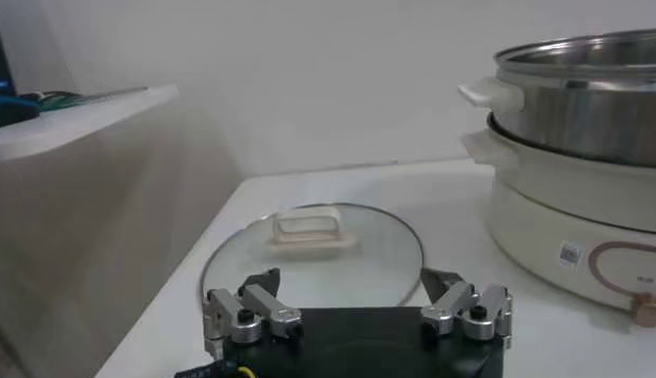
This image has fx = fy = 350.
In this picture, how far from the camera is point x=254, y=69? Roughly is fine. Reply in plain English. 26 in from the camera.
What's the z-distance of point x=32, y=97 from the camera? Roughly is fine. Reply in plain English. Estimated at 19 in.
Next: point x=484, y=233 or point x=70, y=331, which is closer to the camera? Reply in plain English. Point x=484, y=233.
From this vantage point, how far off is point x=440, y=249? Roughly is fine. Reply in plain English. 17 in.
